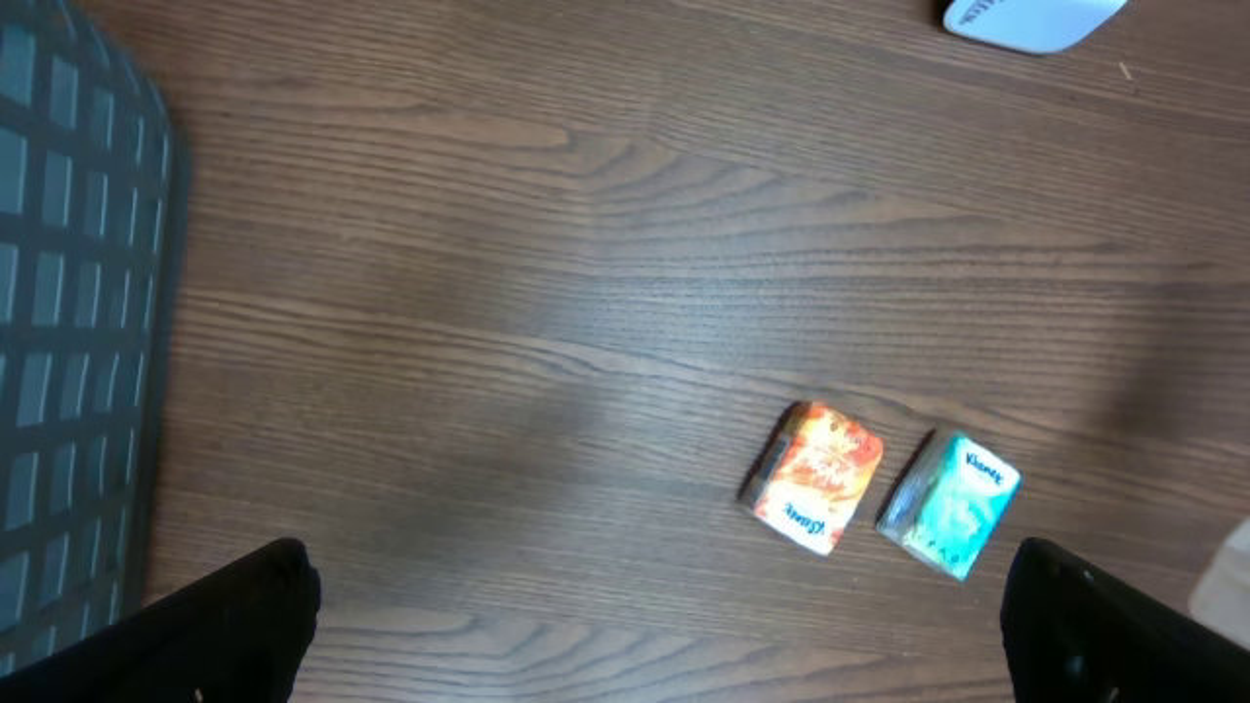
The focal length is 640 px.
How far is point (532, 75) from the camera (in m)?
0.37
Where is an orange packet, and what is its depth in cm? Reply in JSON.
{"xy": [805, 489], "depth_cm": 35.1}
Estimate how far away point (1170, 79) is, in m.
0.43
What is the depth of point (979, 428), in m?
0.40
